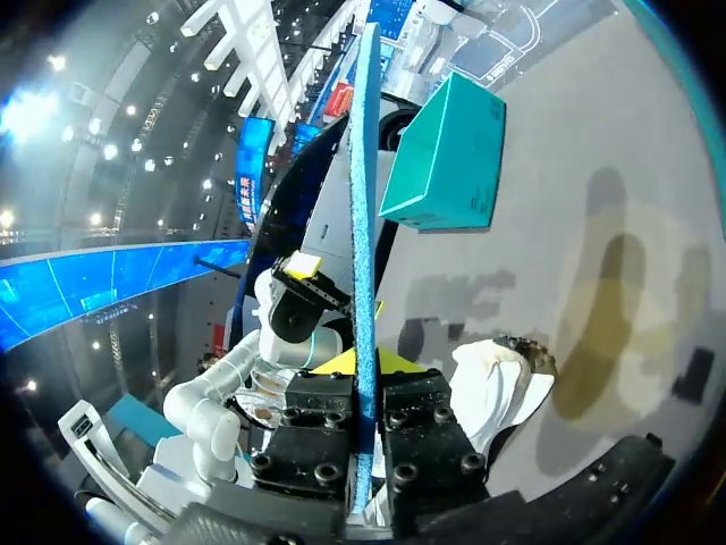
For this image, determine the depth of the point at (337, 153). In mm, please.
That's 2478 millimeters.

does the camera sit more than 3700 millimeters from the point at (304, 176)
no

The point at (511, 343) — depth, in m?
I'd estimate 0.21 meters.

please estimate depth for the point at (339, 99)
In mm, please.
Estimated at 5612 millimeters.

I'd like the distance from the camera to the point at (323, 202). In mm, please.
2511 millimeters, roughly.

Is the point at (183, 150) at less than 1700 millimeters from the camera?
no

